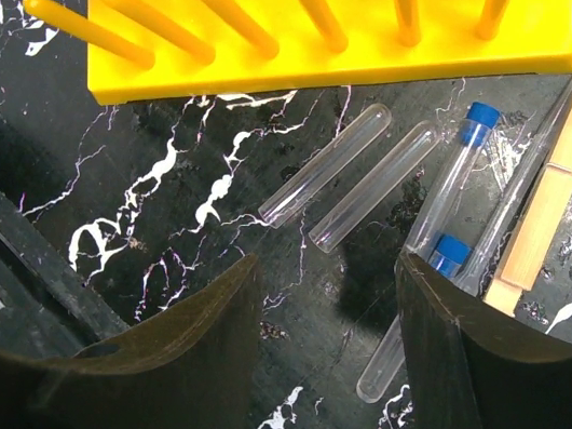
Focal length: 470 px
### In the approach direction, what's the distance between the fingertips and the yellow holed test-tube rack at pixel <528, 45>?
0.081 meters

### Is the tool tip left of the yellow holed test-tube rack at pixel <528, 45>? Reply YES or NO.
YES

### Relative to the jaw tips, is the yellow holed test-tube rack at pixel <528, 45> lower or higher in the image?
higher

